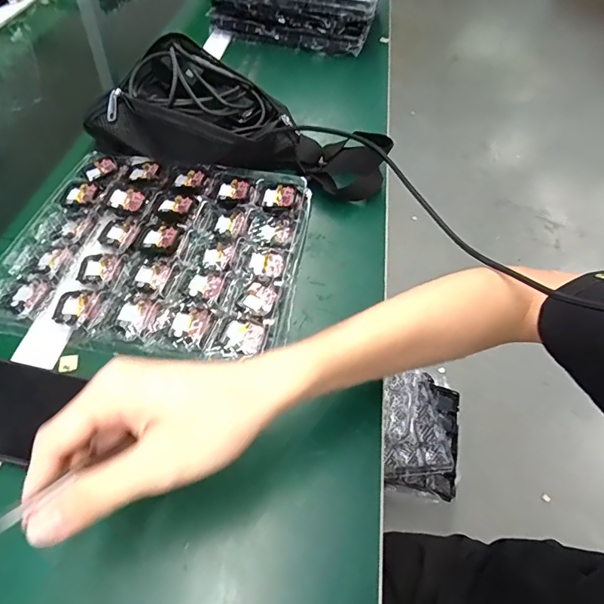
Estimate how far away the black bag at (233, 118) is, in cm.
53.7
